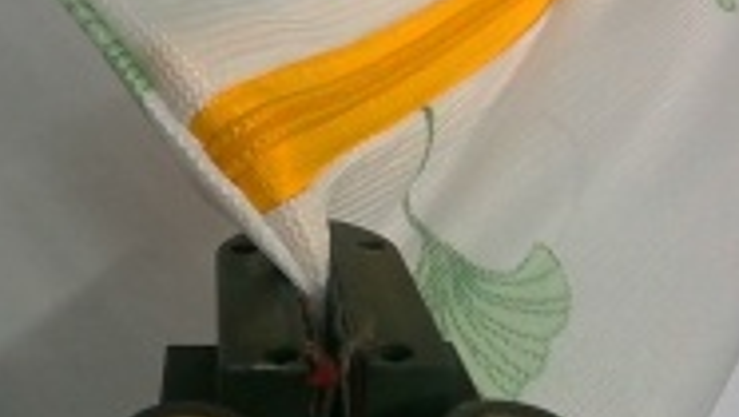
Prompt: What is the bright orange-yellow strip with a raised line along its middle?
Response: It looks like a zipper

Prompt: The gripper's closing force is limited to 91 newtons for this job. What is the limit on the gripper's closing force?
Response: The closing force is limited to 91 newtons.

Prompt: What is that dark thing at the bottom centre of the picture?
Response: A dark gripper holding fabric

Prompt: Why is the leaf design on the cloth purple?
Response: It's green, not purple.

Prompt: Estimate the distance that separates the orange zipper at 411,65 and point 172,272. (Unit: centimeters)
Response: 6.8

